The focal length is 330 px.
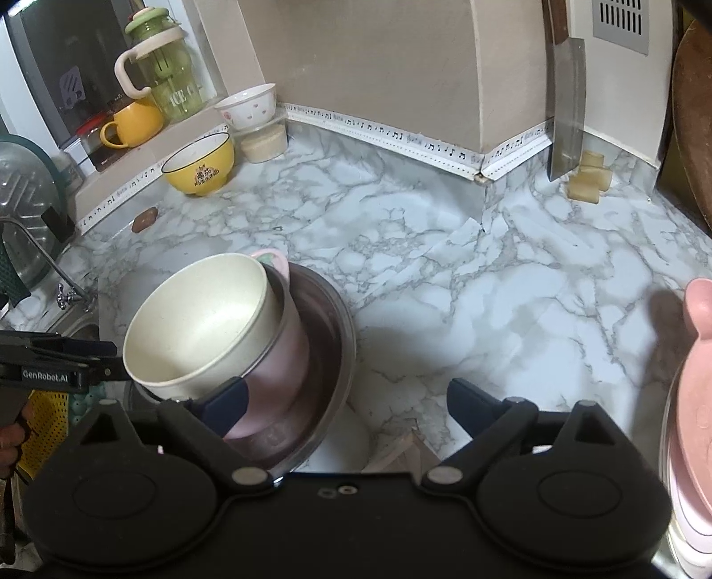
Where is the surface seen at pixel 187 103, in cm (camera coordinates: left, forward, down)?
(29.6, 47.8, -36.4)

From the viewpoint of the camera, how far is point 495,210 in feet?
1.049

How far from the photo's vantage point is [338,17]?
0.279m

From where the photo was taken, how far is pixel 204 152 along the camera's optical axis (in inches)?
20.60

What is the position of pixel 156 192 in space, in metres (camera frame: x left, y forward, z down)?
(0.359, 0.522, -0.206)

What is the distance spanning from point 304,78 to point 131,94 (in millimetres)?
297

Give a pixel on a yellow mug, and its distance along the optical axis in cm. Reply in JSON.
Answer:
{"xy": [133, 122], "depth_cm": 43.4}

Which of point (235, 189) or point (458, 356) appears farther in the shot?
point (235, 189)

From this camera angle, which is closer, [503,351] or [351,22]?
[503,351]

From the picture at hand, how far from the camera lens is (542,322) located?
0.782 ft

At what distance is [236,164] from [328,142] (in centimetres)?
19.8

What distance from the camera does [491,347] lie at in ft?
0.778

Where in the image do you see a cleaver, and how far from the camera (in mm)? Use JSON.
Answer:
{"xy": [568, 112], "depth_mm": 291}

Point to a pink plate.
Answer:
(694,401)

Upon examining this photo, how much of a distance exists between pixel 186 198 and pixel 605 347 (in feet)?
2.068

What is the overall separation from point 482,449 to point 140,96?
641 mm

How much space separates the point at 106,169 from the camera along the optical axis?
1.493ft

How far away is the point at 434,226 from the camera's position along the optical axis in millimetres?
336

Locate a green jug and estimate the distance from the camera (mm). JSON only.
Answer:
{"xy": [164, 66], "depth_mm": 410}

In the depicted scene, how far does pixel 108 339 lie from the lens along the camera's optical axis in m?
0.338

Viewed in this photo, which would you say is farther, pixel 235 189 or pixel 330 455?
pixel 235 189
